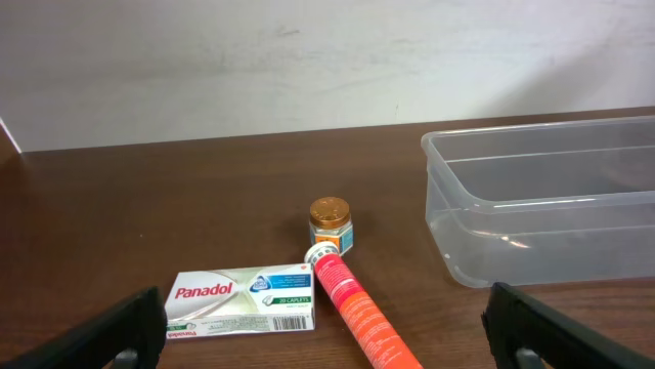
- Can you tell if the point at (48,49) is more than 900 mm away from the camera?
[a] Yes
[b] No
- b
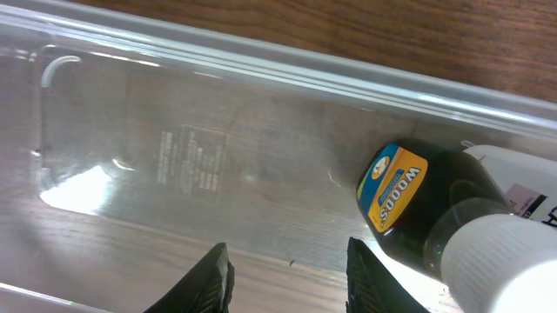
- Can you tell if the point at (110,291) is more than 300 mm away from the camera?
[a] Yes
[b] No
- b
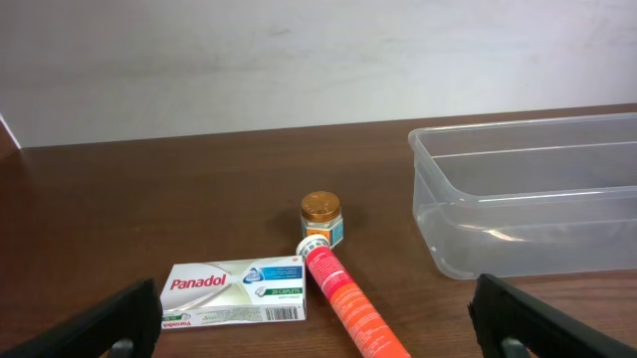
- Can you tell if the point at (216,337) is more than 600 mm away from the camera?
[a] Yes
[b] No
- b
